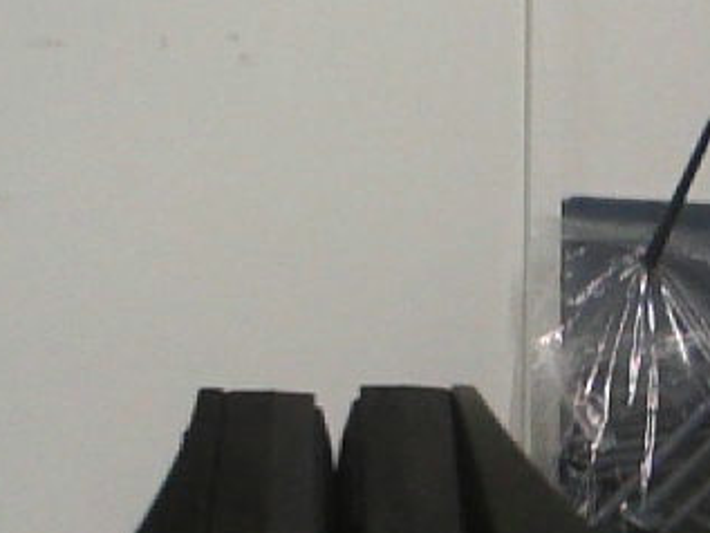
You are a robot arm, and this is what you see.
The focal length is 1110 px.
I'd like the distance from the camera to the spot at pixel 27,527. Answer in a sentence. The camera is 79.6 centimeters from the spot at pixel 27,527.
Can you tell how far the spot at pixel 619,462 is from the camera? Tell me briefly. About 76.9 centimeters.
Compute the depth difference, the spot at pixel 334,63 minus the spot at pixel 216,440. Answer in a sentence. It's 74.0 centimeters farther away.
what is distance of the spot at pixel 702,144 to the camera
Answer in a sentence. Its depth is about 78.3 centimeters.
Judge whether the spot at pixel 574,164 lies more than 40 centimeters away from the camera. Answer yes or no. Yes
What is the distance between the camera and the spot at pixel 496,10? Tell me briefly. Maybe 86.2 centimeters.
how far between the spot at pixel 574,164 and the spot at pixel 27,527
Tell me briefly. Estimated: 48.4 centimeters.
